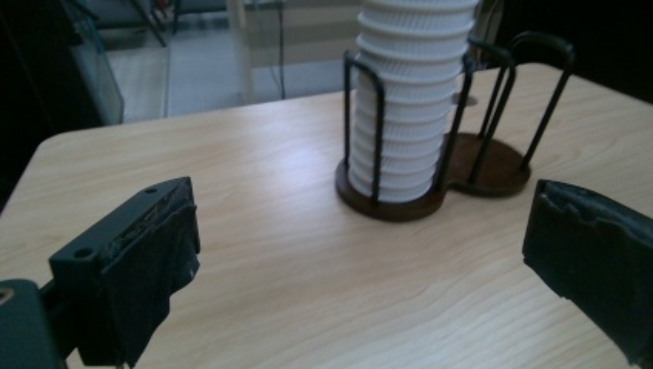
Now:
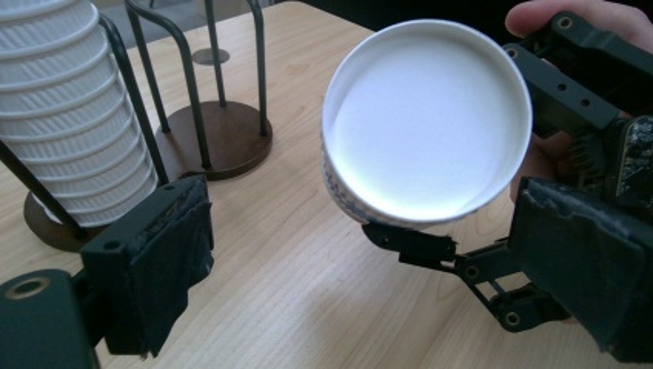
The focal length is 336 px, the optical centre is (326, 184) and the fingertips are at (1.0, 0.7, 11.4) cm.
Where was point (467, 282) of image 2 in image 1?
out of view
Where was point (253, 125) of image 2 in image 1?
[511, 159]
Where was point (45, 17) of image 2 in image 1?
[445, 40]
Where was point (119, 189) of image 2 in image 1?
[414, 177]
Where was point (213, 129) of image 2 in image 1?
[473, 155]
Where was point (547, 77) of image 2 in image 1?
out of view
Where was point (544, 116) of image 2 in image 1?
out of view
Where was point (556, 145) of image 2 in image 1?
out of view
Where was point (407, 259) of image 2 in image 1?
out of view
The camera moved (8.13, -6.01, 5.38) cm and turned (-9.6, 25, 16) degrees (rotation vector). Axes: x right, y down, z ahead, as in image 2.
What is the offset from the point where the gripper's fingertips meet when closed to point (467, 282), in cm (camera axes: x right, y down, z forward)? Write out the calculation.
In image 1: out of view, so can't triangulate
Estimated depth ≈ 13.8 cm
Right of the camera = (x - centre x) * depth / focal length = (467 - 326) * 13.8 / 336 = 5.8 cm
Down from the camera = (y - centre y) * depth / focal length = (282 - 184) * 13.8 / 336 = 4.0 cm
Offset = (right, down, depth) - fingertips = (5.8, 4.0, 13.8) - (1.0, 0.7, 11.4) = (4.8, 3.3, 2.4) cm
Is that point where the fingertips would close? no
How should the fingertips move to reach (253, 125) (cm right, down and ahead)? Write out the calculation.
In image 1: (511, 159)
Lens distortion: small
Corrected for the turn = (511, 159) rotated by (9.6, -25, -16) degrees = (333, 81)
Parallax in x = 333 - 253 = 80 px
Pixels from centre = 333 - 326 = 7 px
Depth = (focal length * move right - pixels from centre * move ahead) / parallax = (336 * 8.13 - 7 * 5.38) / 80 = (2731.68 - 37.66) / 80 = 2694.02 / 80 = 33.7 cm
Right of the camera = (x - centre x) * depth / focal length = (253 - 326) * 33.7 / 336 = -7.3 cm
Down from the camera = (y - centre y) * depth / focal length = (125 - 184) * 33.7 / 336 = -5.9 cm
Offset = (right, down, depth) - fingertips = (-7.3, -5.9, 33.7) - (1.0, 0.7, 11.4) = (-8.3, -6.6, 22.3) cm
Is that point where the fingertips would close? no
